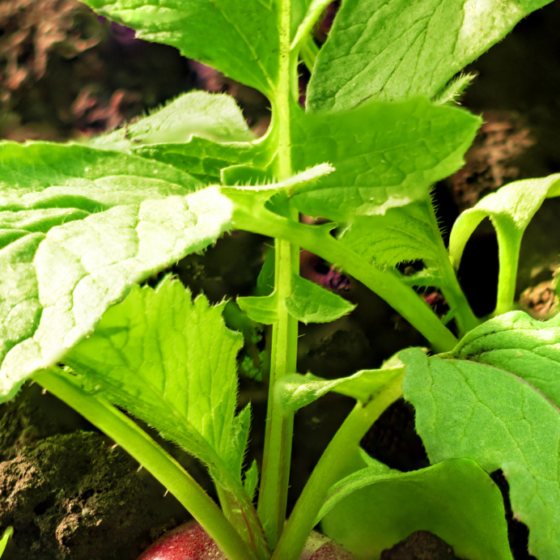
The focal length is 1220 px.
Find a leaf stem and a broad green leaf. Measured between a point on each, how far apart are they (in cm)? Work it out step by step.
Leaf stem: pixel (156, 468), depth ≈ 17.0 cm
Broad green leaf: pixel (173, 374), depth ≈ 15.6 cm
Offset in the image plane ≈ 1.4 cm
Depth offset = 17.0 − 15.6 = 1.4 cm
Total distance = √(offset in the image plane² + depth offset²) = √(1.4² + 1.4²) = 2.0 cm
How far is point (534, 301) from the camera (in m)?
0.21
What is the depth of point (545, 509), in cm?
14.1
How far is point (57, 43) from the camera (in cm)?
24.2
